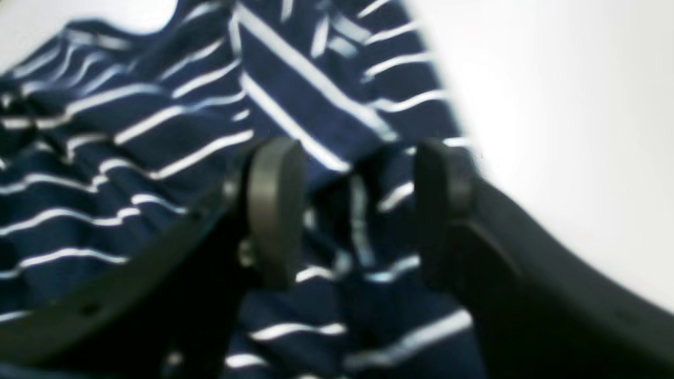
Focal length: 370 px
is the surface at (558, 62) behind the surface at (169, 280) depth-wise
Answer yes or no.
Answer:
yes
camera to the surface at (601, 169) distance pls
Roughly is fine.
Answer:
15 centimeters
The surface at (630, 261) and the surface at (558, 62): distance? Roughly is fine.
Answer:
10 centimeters
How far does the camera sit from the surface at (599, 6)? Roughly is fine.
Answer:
18 centimeters
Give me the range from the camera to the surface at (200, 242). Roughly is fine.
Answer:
7 centimeters
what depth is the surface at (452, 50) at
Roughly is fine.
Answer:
20 centimeters
